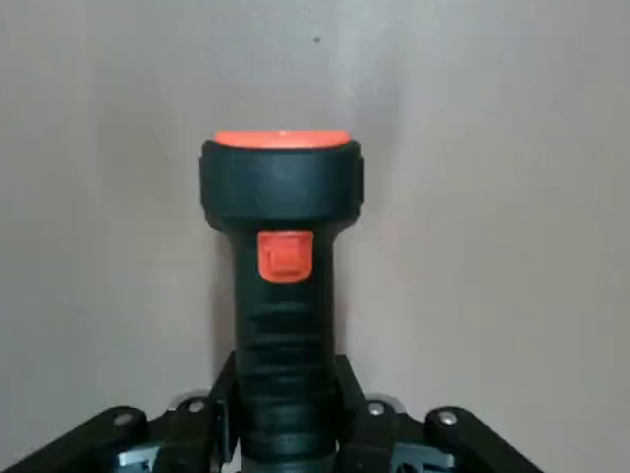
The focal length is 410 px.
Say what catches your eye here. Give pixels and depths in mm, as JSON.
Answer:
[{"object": "scanner", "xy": [282, 299], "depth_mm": 119}]

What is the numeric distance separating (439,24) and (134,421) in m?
0.195

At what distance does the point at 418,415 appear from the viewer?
0.225 m

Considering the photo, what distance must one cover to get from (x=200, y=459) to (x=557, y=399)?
22.2 centimetres

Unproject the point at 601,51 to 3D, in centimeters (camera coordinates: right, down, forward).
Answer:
(13.6, -8.8, 19.3)

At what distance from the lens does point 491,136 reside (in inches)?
7.77

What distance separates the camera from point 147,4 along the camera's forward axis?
0.175 m

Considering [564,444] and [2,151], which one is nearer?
[2,151]

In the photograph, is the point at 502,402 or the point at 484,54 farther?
the point at 502,402

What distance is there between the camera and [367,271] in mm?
206

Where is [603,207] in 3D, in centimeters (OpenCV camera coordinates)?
(14.9, -1.5, 20.9)

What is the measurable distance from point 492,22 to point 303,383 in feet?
0.584

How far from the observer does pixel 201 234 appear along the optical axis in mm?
196

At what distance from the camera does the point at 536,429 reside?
23.4cm

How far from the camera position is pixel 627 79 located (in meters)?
0.197

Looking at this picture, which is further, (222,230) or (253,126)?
(253,126)

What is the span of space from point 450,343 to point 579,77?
0.147 meters

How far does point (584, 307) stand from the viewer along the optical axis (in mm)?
220
